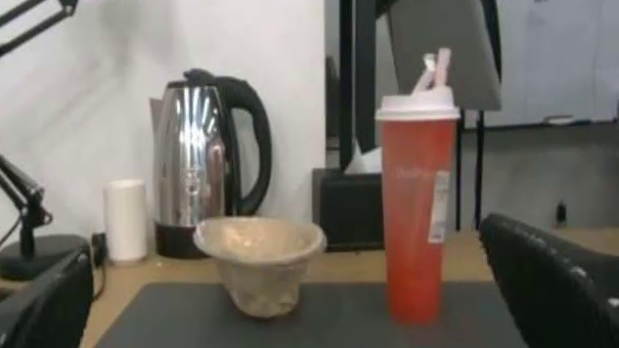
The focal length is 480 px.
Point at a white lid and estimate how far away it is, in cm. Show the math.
Position in the image: (431, 105)
Edges: (382, 105), (454, 102)
Apparent size = √((454 - 382)² + (105 - 102)²) = 72 px
Physical size ≈ 7.2 cm
Depth = focal length × physical size / apparent size = 480 × 7.2 / 72 = 48.0 cm
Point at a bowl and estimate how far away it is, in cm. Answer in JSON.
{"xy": [259, 261], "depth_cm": 49.0}
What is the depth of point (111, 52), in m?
0.922
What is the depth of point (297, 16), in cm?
87.3
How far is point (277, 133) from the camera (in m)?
0.906
